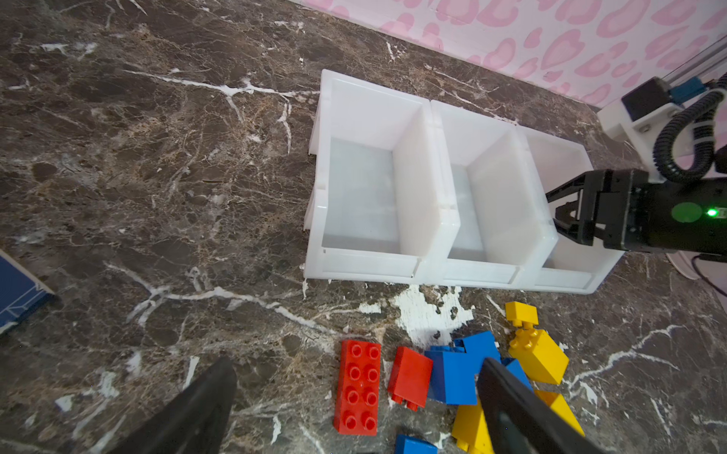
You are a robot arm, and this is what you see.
After a quarter turn clockwise, is the yellow brick at 536,350 above or below the long red lego at 357,401?
below

Gust hitting the yellow brick at 536,350 on its outward-facing side: would it move right or left in the photo?
left

